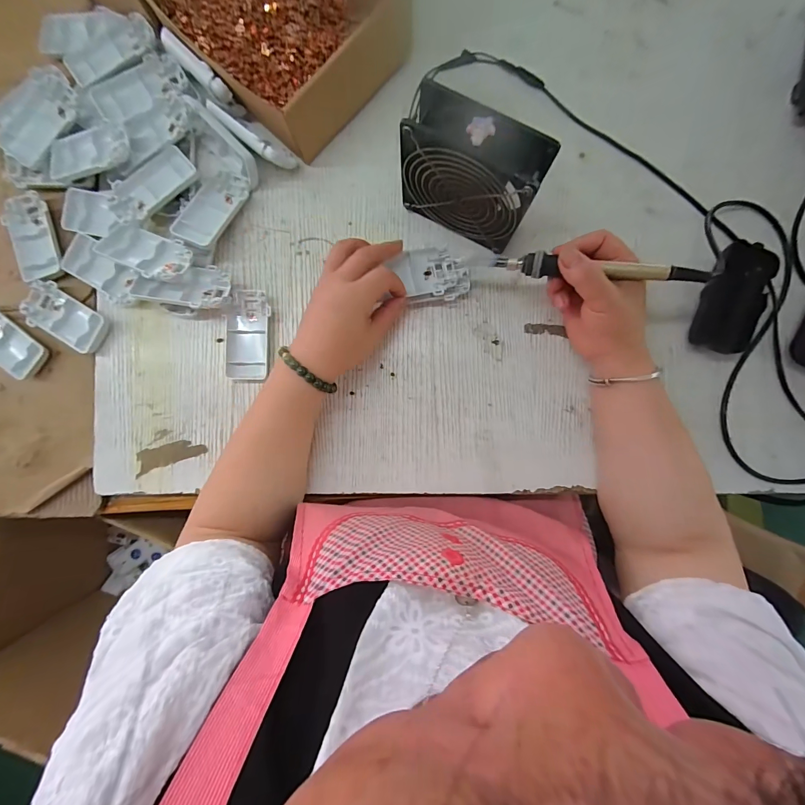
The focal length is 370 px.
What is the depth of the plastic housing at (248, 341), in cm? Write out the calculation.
Edge pixels: (249, 289), (246, 382)
Real size ≈ 10.0 cm
Size in pixels = √((249 − 246)² + (382 − 289)²) = 93 px
Distance from the camera = focal length × real size / size in pixels = 370 × 10.0 / 93 = 39.8 cm
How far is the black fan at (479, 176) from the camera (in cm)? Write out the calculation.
Edge pixels: (400, 122), (538, 190)
Real size ≈ 13.7 cm
Size in pixels = √((538 − 400)² + (190 − 122)²) = 154 px
Distance from the camera = focal length × real size / size in pixels = 370 × 13.7 / 154 = 32.9 cm
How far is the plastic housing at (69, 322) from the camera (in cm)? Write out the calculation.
Edge pixels: (26, 296), (105, 339)
Real size ≈ 9.7 cm
Size in pixels = √((105 − 26)² + (339 − 296)²) = 90 px
Distance from the camera = focal length × real size / size in pixels = 370 × 9.7 / 90 = 39.9 cm
